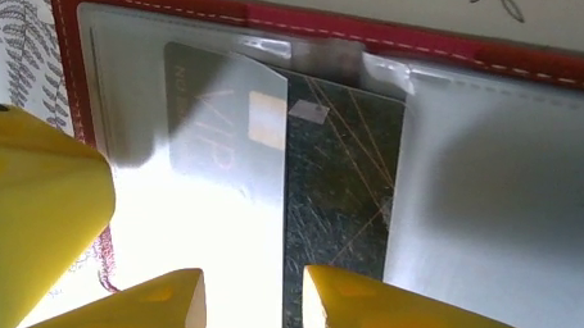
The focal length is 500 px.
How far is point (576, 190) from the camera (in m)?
0.078
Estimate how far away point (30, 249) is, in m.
0.104
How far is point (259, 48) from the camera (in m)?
0.100
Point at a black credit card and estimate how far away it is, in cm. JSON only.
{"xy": [342, 177], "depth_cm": 9.9}
